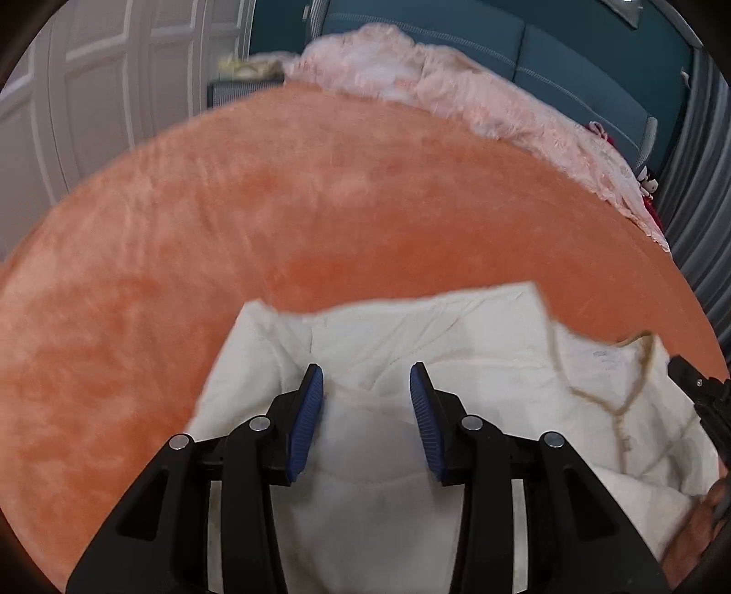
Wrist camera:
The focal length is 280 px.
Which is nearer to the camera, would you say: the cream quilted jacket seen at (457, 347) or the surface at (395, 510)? surface at (395, 510)
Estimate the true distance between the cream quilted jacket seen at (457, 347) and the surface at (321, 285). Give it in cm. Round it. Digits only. 9
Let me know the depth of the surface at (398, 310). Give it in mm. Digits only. 161
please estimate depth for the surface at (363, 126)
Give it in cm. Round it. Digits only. 45
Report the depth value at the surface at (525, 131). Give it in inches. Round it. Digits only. 27
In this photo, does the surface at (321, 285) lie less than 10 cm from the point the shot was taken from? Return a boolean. False
